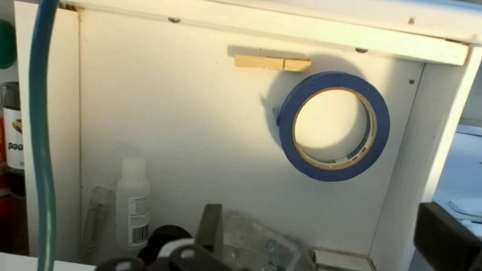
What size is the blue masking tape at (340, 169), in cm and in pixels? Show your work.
Physical span ≈ 10.5 cm
Edges: (280, 138), (388, 113)
Apparent span = √((388 - 280)² + (138 - 113)²) = 111 px
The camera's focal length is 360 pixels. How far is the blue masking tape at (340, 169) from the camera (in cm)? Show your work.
Distance = focal length · physical span / apparent span = 360 · 10.5 / 111 = 34.1 cm
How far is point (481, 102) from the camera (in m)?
1.093
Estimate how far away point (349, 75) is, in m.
0.329
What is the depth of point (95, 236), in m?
0.418
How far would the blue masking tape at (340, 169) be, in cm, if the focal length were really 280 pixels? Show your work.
Distance = focal length · physical span / apparent span = 280 · 10.5 / 111 = 26.5 cm
